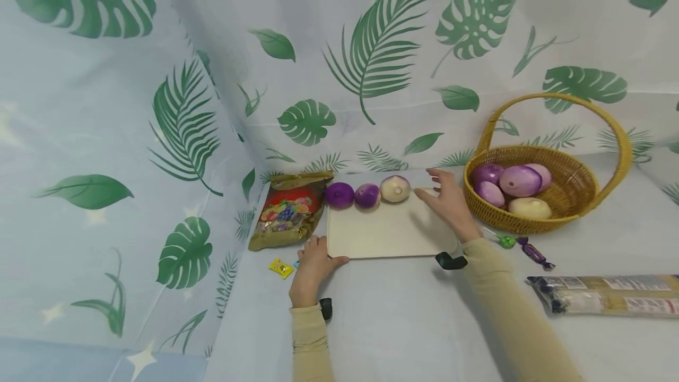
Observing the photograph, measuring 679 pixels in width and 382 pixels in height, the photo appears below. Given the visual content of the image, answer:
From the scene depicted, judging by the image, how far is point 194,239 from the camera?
0.47m

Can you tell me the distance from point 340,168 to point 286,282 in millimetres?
393

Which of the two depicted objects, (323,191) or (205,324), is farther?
(323,191)

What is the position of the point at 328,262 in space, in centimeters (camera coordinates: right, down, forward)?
(-0.1, 17.0, 55.4)

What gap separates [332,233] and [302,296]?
0.709ft

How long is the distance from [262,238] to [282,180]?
0.23 meters

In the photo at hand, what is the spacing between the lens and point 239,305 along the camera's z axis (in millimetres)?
594

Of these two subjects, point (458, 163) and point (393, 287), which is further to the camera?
point (458, 163)

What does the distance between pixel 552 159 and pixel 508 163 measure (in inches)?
3.58

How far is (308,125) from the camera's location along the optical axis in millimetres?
650

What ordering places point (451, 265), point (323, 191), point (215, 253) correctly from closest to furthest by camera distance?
point (451, 265) < point (215, 253) < point (323, 191)

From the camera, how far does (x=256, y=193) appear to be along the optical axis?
2.656 feet

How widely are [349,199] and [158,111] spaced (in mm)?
456

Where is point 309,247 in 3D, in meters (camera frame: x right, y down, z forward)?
(-0.047, 0.146, 0.600)

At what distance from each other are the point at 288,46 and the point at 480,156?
540 millimetres

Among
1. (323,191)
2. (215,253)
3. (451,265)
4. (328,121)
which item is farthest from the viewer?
(323,191)

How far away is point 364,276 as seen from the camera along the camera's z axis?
57.6 cm

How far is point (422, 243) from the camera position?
23.53 inches

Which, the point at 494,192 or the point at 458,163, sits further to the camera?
the point at 458,163

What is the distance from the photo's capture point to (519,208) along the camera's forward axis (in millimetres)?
552

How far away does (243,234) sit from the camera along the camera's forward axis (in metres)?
0.70

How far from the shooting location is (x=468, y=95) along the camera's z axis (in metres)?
0.55

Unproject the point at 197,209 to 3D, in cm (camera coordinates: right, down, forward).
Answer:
(-24.9, 3.9, 48.6)
